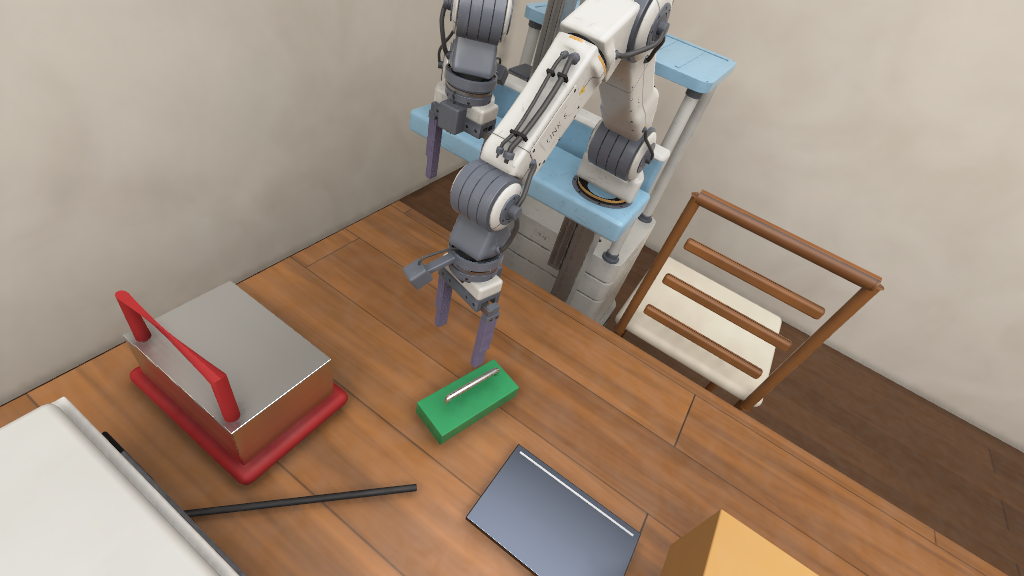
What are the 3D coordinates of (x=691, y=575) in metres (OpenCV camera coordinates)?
(0.194, 0.311, 0.498)

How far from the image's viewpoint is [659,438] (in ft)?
2.66

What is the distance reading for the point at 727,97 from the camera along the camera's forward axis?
200.5 centimetres

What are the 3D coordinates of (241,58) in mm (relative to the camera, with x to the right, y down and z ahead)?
(-786, -667, 1338)

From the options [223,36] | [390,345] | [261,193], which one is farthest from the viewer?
[261,193]

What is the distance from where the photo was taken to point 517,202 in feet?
1.67

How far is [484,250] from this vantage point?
537mm

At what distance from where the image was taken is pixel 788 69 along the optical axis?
72.52 inches

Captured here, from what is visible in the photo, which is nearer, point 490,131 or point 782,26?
point 490,131

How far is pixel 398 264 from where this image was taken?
974 millimetres

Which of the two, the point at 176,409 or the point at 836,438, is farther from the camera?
the point at 836,438

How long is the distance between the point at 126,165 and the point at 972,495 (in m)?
3.15

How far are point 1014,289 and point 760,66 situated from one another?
52.05 inches

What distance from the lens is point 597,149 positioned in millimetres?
860

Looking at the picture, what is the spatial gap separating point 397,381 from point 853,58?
202.1cm

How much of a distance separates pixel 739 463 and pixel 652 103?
25.15 inches

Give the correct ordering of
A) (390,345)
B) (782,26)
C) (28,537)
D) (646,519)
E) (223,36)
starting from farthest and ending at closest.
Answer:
(782,26) > (223,36) > (390,345) > (646,519) > (28,537)

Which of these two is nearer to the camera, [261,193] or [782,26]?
[261,193]

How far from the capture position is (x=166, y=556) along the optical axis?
0.41 metres

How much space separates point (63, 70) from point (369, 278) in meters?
0.86

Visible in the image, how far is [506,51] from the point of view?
2449 mm

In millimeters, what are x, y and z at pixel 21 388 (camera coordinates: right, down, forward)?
(-1395, 286, 1309)

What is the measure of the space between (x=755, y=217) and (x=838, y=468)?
53.40 inches
